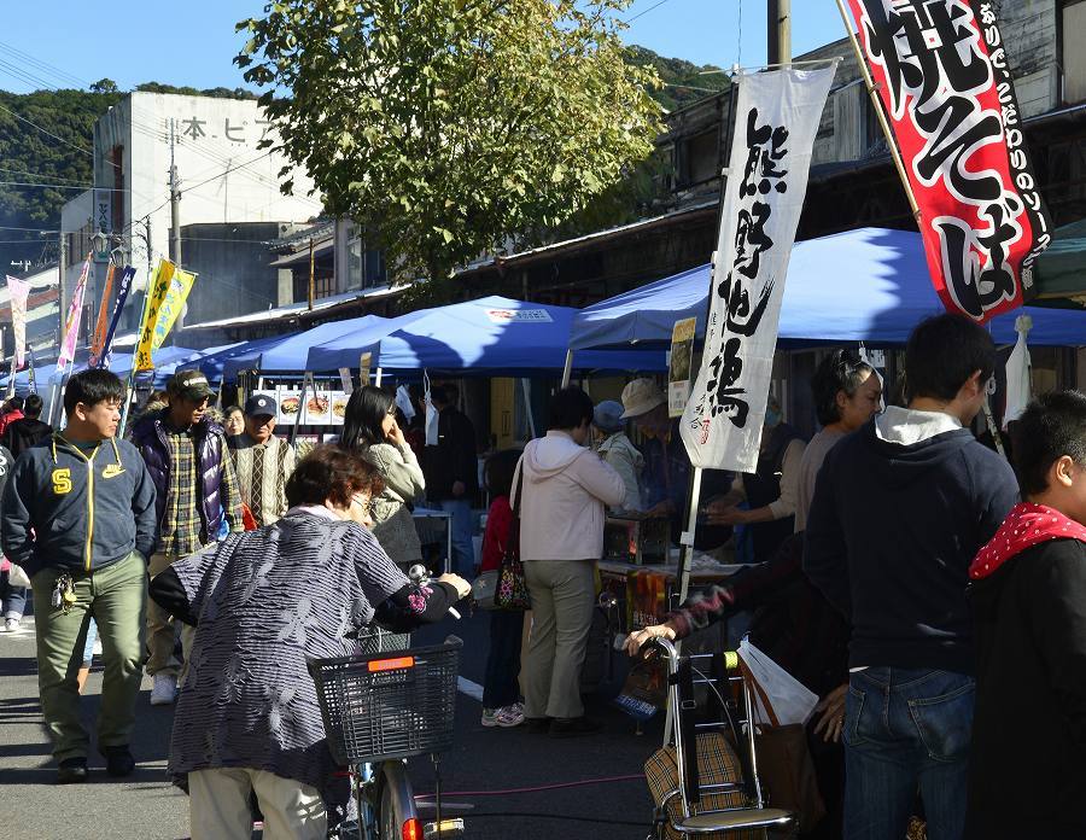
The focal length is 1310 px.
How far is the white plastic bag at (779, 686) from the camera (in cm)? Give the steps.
Edges: (736, 651), (813, 713)
Physical span ≈ 32.8 cm
Span in the image = √((813 - 736)² + (713 - 651)²) = 99 px
Distance = focal length · physical span / span in the image = 1310 · 32.8 / 99 = 434.0 cm
